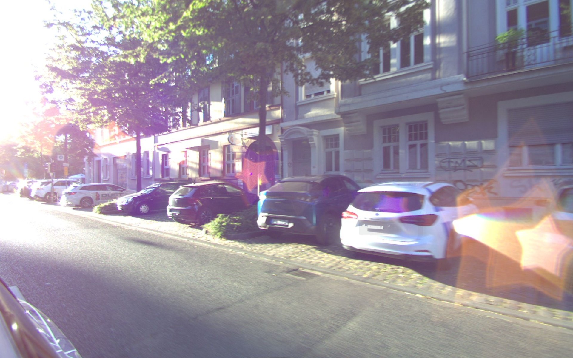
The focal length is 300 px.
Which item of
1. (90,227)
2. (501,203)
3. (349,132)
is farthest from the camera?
(349,132)

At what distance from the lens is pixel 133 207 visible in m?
13.4

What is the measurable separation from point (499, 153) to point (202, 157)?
16934 millimetres

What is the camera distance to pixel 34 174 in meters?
51.4

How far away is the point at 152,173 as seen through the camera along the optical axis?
25.4 m

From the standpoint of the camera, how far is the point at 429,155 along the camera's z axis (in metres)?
11.1

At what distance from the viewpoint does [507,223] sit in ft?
30.2

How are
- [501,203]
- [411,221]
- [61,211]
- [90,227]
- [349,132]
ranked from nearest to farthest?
[411,221]
[501,203]
[90,227]
[349,132]
[61,211]

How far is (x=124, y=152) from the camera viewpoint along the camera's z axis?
2950cm

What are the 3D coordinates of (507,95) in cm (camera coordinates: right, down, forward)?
(708, -253, 935)

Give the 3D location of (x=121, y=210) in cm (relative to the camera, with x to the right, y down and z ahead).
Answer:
(-729, 143, 1347)

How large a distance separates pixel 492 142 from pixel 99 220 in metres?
15.5

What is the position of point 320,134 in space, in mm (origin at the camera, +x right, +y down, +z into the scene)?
(1796, -1999, 14016)

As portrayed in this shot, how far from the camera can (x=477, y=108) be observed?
991cm

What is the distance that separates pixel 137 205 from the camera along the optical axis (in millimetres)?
13544

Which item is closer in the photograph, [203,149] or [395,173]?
[395,173]

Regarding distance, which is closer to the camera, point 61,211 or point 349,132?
point 349,132

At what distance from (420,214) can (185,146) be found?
1953cm

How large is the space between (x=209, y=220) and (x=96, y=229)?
4.01m

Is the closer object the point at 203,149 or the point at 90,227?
the point at 90,227

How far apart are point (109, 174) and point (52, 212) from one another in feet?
54.8

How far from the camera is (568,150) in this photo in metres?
8.66

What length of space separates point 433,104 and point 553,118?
336 cm
